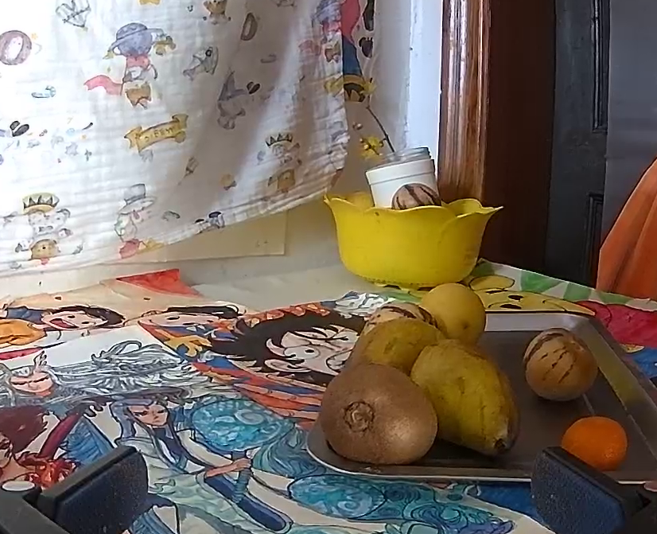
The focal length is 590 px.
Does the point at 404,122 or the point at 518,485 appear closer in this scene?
the point at 518,485

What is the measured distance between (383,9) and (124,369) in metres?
0.68

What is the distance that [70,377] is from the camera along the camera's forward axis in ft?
1.23

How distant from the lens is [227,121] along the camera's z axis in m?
0.67

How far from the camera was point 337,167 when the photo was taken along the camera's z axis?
2.576ft

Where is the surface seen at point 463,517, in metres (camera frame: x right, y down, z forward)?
(0.057, 0.105, 0.231)

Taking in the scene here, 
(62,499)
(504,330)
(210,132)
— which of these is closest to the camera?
(62,499)

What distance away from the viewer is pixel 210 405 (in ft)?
1.14

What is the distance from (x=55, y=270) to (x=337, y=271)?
371 mm

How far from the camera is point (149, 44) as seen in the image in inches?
21.75

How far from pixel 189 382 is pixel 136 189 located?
0.27 metres

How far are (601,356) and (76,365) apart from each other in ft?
1.28

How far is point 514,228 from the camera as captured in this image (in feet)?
2.98

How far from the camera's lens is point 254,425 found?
33.1cm

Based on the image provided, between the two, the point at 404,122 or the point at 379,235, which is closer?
the point at 379,235

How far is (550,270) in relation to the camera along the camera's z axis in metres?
0.99

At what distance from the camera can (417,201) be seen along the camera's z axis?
0.65 meters

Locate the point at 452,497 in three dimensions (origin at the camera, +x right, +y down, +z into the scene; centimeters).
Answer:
(5.6, 10.3, 25.1)

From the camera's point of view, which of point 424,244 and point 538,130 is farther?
point 538,130

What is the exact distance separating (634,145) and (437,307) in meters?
0.62

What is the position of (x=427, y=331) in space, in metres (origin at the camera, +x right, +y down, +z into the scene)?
(0.061, 0.039, 0.363)

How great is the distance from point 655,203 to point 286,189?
0.58m

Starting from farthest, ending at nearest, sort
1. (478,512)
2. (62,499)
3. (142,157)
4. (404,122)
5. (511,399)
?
(404,122), (142,157), (511,399), (478,512), (62,499)
